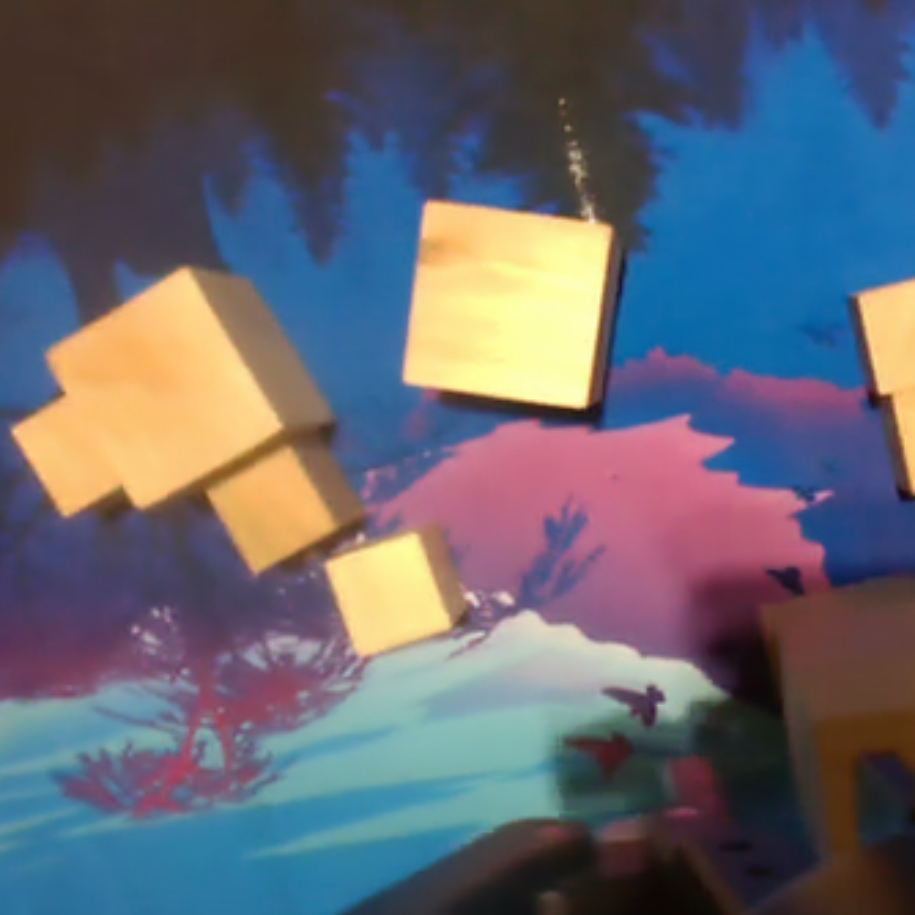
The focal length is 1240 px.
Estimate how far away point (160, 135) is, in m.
0.377
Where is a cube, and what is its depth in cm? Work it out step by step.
Pixel: (519, 269)
Opposite edges: (415, 293), (608, 319)
Size in the image = sqrt((608 - 415)**2 + (319 - 293)**2) = 195 px
Real size ~ 5.2 cm
Distance = focal length * real size / size in the image = 1240 * 5.2 / 195 = 33.1 cm
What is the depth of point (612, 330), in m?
0.373
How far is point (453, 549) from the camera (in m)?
0.386
